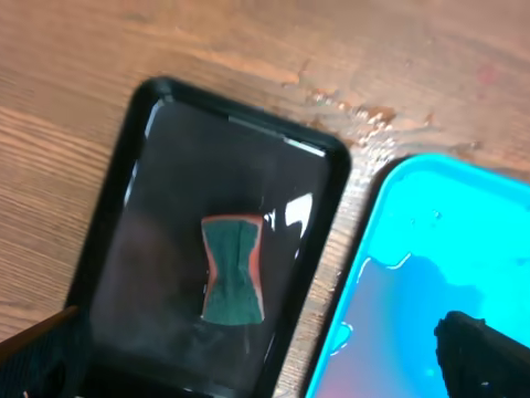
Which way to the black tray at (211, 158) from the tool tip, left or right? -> Left, that's it.
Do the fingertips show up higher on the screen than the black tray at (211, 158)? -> No.
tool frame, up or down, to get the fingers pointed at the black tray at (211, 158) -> The gripper should go down.
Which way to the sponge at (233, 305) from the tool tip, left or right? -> Left, that's it.
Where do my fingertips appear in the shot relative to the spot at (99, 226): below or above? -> The fingertips appear below the spot at (99, 226) in the shot.
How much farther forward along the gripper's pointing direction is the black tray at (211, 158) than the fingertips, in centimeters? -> Roughly 23.6 cm ahead of the tips.
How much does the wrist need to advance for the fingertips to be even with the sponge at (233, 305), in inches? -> It's 6.3 in.
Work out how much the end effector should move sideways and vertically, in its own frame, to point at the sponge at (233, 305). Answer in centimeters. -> Move 2.7 cm to the left and 14.0 cm down.
